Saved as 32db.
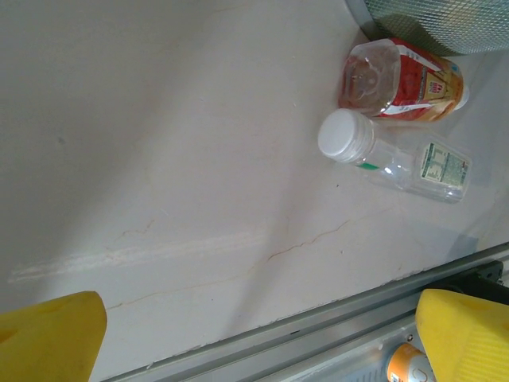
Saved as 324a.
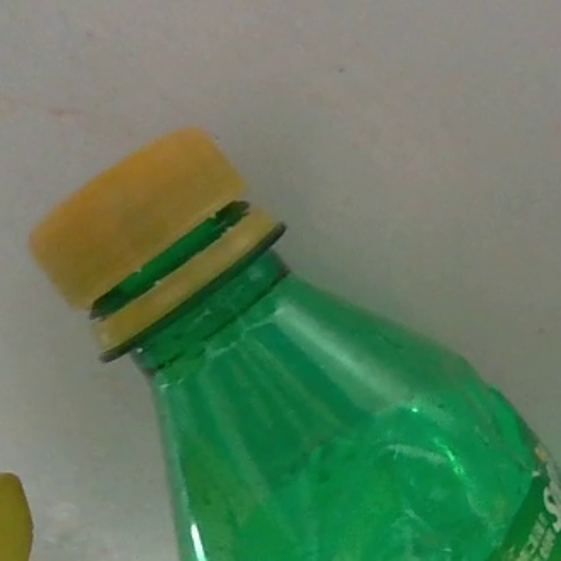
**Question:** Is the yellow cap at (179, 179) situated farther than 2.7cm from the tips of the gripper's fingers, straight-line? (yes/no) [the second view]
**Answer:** Yes.

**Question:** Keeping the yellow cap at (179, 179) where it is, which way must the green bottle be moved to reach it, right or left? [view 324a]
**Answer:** left

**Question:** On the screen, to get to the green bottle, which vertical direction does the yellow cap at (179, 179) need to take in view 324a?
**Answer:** down

